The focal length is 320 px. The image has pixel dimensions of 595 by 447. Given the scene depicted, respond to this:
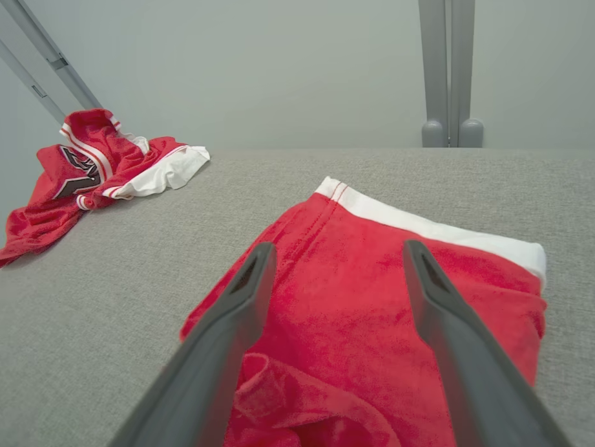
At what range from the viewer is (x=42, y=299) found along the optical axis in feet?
1.130

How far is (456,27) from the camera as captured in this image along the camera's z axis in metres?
0.456

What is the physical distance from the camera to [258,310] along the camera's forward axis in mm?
89

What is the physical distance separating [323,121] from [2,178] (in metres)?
0.857

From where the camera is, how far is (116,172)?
45.4cm

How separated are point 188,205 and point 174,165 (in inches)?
3.10

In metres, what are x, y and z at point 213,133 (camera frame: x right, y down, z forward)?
(-0.222, -0.241, 0.884)

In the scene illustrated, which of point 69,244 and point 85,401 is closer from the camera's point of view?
point 85,401

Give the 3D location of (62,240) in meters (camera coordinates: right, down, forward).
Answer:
(-0.293, 0.022, 0.423)

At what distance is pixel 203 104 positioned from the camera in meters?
0.822

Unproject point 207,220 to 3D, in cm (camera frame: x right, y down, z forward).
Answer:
(-9.1, -0.3, 33.9)

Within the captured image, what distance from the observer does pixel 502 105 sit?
501mm

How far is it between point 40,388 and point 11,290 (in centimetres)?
18.4

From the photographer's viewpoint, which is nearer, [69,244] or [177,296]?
[177,296]

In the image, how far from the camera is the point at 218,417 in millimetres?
67

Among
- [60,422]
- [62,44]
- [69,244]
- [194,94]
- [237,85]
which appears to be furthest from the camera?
[62,44]

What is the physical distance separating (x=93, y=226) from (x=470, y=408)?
462mm

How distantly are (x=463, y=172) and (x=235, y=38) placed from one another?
0.557 meters

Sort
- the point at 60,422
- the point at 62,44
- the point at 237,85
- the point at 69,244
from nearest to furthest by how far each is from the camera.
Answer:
the point at 60,422
the point at 69,244
the point at 237,85
the point at 62,44

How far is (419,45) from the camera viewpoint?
0.497 metres

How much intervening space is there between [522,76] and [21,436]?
70.1 centimetres

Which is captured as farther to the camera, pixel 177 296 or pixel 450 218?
pixel 177 296

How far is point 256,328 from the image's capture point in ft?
0.293
